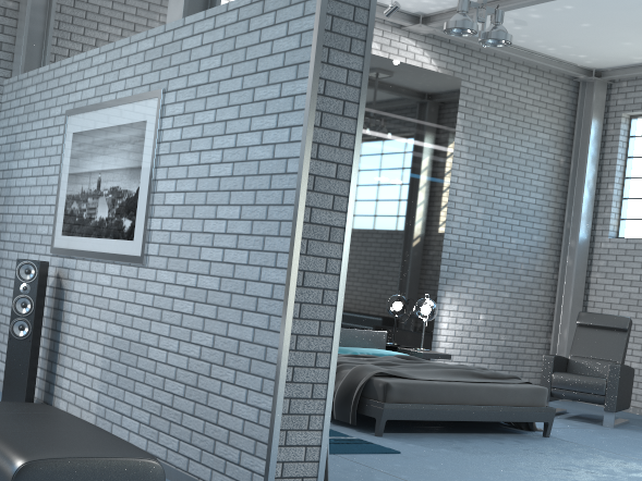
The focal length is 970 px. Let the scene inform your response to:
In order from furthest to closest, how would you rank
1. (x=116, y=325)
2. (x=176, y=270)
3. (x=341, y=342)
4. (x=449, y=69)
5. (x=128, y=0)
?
1. (x=449, y=69)
2. (x=341, y=342)
3. (x=128, y=0)
4. (x=116, y=325)
5. (x=176, y=270)

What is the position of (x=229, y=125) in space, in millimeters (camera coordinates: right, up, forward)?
(-463, 579, 4870)

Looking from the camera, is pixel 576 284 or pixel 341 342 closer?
pixel 341 342

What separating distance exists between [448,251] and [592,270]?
2.09m

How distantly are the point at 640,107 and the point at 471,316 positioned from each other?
3183 millimetres

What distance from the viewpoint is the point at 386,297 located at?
33.9 ft

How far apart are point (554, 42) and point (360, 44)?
23.0ft

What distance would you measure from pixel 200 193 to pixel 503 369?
7.36 meters

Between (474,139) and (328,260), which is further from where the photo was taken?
(474,139)

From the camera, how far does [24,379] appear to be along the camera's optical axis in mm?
6196

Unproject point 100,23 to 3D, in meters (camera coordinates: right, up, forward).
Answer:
(-1.94, 1.92, 8.47)

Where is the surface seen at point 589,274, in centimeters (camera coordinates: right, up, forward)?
(323, -42, 1203)

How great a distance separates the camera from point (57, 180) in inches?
265

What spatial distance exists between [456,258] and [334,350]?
6831 millimetres

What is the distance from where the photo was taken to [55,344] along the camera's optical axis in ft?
21.1

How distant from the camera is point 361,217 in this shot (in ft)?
33.1

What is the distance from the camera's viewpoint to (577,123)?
39.6 ft

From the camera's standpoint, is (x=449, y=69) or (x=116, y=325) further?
(x=449, y=69)

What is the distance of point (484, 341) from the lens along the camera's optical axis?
11.4m

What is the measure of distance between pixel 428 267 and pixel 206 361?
613cm

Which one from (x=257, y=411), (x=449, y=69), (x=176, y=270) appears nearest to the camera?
(x=257, y=411)

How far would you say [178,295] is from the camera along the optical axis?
511 centimetres

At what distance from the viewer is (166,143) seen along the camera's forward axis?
5.42 m
